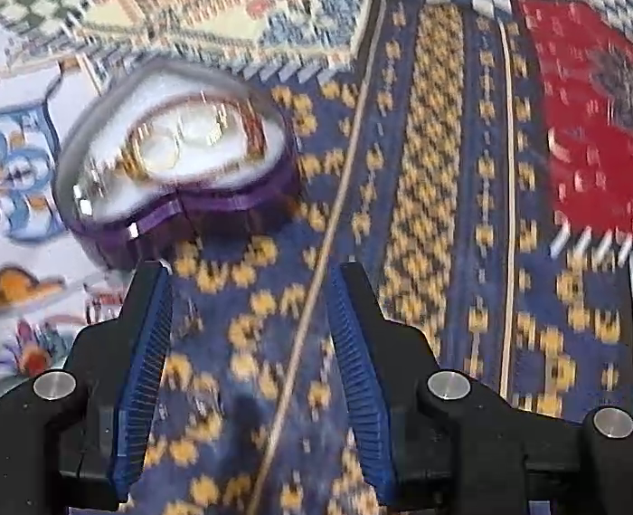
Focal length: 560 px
The actual distance between the spot at pixel (206, 212) and the spot at pixel (322, 43) is close to 5.1 in.
The z-distance from the camera to the spot at pixel (513, 343) is 7.5 in.
The distance from the camera to the spot at pixel (322, 43) is 11.3 in.
The spot at pixel (449, 104) lies at a distance from the spot at pixel (511, 7) of about 4.7 in.
Of the spot at pixel (142, 30) and the spot at pixel (206, 212), the one farther from the camera is the spot at pixel (142, 30).
